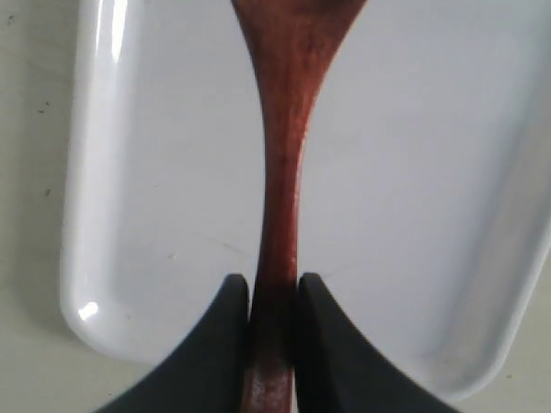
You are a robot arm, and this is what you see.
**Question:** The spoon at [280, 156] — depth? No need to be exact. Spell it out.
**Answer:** Four inches

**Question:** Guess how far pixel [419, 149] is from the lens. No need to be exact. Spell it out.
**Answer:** Seven inches

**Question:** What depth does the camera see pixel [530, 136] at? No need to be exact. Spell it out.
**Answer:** Seven inches

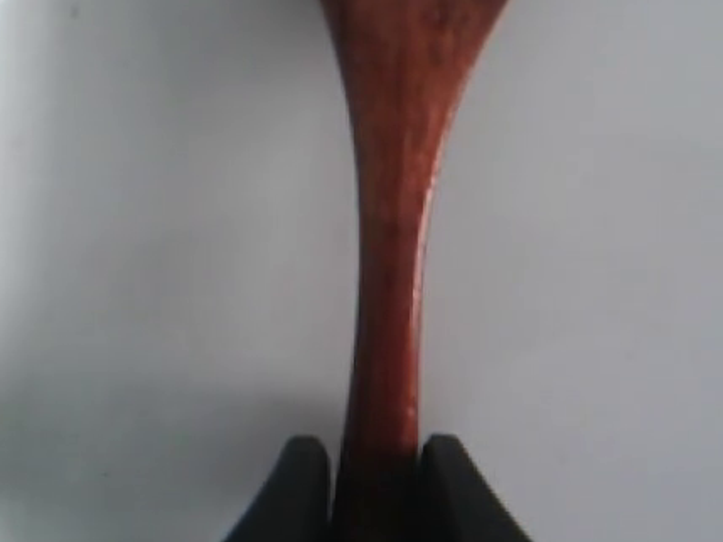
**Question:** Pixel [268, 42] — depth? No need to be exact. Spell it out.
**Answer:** Four inches

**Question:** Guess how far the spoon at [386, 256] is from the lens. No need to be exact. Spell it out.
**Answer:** Four inches

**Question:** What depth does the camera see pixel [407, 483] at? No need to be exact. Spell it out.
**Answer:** Four inches

